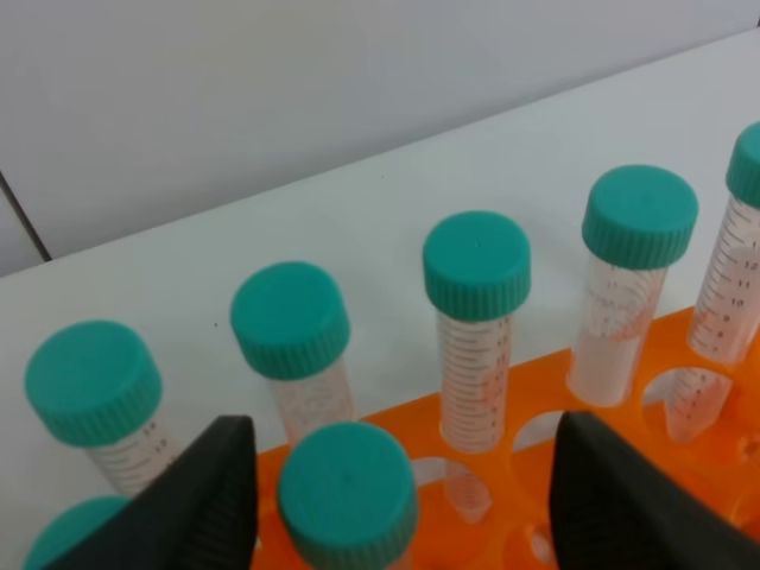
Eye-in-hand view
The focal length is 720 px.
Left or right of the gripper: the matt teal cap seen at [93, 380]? Left
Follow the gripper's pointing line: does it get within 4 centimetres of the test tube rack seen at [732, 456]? No
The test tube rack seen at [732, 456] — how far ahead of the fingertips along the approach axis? 0.040 metres
